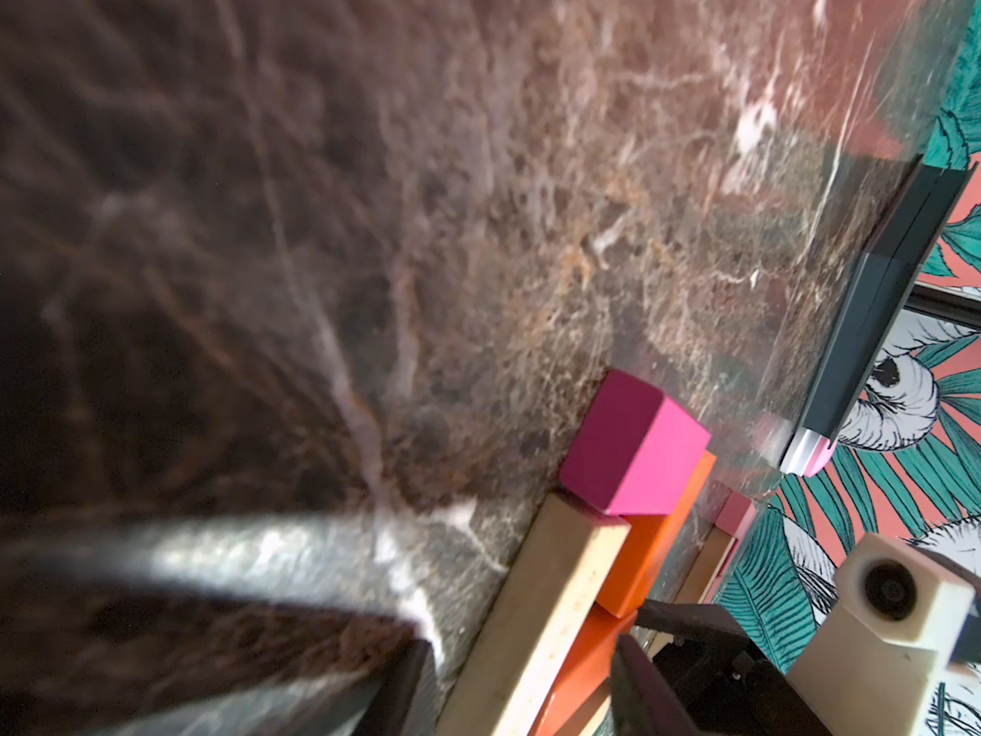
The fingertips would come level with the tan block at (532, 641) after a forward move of 1.0 centimetres.
